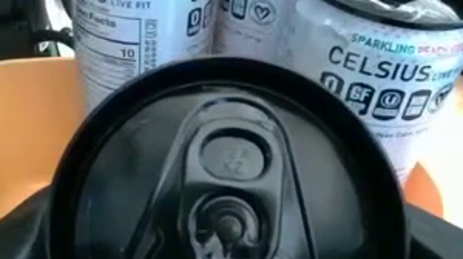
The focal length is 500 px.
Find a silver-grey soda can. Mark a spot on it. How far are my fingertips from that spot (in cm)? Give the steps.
Where the fingertips would meet: at (220, 208), depth: about 10.9 cm
Silver-grey soda can: at (378, 37), depth: about 14.2 cm
Ahead = object depth - fingertip depth = 14.2 - 10.9 = 3.3 cm
Right of the fingertips: about 4.8 cm
Down from the fingertips: about -4.3 cm
Total distance = sqrt(ahead^2 + right^2 + down^2) = sqrt(3.3^2 + 4.8^2 + (-4.3)^2) = 7.2 cm
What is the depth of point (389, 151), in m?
0.162
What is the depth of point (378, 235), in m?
0.084
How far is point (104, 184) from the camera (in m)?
0.087
